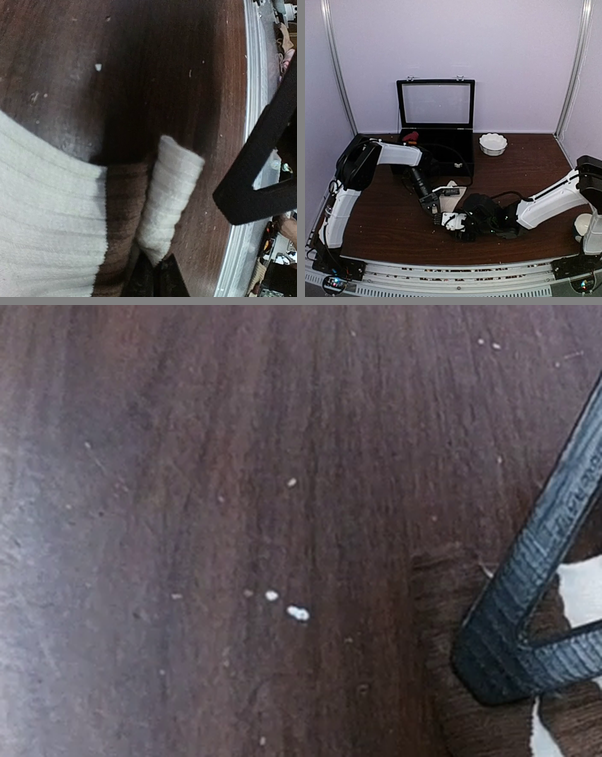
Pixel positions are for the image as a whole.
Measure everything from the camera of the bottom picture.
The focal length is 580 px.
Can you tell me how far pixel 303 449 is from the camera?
14.5cm

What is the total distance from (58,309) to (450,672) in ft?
0.455

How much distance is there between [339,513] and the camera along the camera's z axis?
0.141 m

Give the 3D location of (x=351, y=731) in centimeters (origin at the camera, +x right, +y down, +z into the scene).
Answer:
(1.0, 4.4, 12.3)

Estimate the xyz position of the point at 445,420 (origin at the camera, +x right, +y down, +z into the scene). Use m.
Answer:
(0.041, -0.031, 0.159)

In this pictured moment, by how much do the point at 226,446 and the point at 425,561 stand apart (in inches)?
2.22

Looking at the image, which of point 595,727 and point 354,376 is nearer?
point 595,727

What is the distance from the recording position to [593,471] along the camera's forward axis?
0.100 m

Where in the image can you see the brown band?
(474, 733)

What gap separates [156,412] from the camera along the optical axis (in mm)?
140

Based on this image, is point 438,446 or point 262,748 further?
point 438,446

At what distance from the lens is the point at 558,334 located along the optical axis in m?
0.185

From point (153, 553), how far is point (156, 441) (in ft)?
0.092

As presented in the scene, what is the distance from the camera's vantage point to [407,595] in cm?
13.7

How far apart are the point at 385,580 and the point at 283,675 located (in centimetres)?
3.4

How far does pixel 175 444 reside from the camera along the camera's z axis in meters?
0.138

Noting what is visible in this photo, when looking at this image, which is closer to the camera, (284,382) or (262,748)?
(262,748)

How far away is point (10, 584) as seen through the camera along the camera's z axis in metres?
0.118
